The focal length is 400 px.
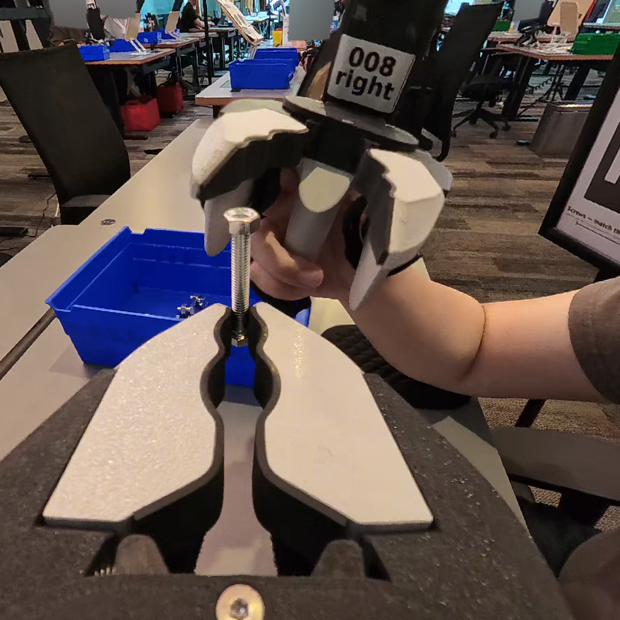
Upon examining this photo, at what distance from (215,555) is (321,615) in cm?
32.6

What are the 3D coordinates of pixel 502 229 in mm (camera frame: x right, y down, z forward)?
(1122, -482, 2692)

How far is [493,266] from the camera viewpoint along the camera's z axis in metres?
2.303

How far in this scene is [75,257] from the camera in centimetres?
68.7

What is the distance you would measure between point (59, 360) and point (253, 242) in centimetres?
39.6

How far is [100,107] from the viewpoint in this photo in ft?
4.718

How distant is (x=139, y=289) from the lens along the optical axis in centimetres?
61.4

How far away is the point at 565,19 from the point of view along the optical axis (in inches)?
159.33

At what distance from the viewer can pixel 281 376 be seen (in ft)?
0.309

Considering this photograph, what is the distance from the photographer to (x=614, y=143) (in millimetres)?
712

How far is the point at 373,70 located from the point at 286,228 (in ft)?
0.299

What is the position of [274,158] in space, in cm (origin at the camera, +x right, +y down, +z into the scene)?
(-1.7, -6.3, 17.0)

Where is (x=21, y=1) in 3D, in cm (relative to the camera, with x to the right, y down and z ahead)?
(-166.7, -177.0, 212.4)

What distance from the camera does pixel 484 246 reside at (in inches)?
98.11

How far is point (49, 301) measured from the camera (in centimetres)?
40.8
